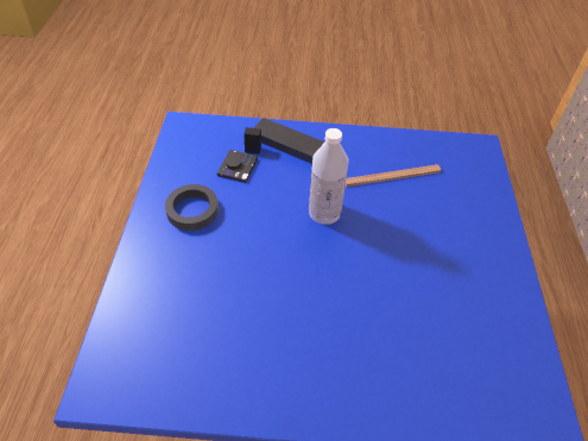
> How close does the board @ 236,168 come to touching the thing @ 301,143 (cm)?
5
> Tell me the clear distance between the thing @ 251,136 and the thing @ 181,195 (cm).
15
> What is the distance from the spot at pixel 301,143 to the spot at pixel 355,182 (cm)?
16
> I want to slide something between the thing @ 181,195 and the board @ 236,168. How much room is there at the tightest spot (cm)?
6
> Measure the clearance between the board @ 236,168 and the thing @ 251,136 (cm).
1
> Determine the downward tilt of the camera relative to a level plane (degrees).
51
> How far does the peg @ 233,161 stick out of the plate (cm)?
1
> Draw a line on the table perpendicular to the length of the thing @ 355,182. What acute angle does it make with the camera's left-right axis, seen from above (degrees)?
75
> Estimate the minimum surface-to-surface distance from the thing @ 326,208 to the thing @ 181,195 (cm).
19
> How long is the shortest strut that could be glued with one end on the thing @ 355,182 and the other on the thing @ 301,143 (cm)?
8
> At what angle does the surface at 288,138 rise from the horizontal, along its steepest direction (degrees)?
1
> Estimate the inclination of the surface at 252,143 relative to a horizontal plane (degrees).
90
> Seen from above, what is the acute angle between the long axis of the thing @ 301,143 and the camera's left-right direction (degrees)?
29
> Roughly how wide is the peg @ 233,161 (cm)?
3
